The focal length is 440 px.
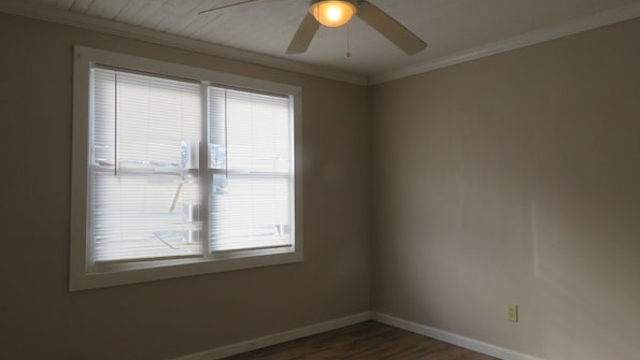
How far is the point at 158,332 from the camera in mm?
3267

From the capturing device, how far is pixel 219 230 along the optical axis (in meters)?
3.64

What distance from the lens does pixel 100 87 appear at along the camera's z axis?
309 cm

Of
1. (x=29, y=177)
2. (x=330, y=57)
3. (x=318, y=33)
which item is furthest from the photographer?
(x=330, y=57)

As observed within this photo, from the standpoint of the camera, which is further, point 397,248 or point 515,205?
point 397,248

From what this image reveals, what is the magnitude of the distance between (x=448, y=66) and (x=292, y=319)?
2.68 metres

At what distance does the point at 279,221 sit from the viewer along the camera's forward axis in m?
4.02

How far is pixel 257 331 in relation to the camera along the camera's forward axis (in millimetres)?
3780

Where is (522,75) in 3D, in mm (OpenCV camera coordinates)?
(1572, -811, 3460)

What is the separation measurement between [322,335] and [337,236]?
937 mm

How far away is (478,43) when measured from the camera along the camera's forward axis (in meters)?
3.59

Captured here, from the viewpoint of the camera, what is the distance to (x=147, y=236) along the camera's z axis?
10.7 feet

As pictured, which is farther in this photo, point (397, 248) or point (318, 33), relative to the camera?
point (397, 248)

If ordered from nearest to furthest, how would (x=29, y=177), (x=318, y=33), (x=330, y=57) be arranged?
(x=29, y=177) < (x=318, y=33) < (x=330, y=57)

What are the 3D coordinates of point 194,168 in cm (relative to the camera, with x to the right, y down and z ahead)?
(-100, -9, 352)

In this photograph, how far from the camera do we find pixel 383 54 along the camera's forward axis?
3.87 meters

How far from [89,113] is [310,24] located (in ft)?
5.78

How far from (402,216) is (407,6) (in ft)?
6.99

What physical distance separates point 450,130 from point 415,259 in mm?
1256

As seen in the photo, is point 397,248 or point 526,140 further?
point 397,248

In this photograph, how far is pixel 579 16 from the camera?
3.05m

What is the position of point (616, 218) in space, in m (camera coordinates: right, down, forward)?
(1.98, 0.26, 2.96)

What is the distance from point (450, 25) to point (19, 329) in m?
3.49
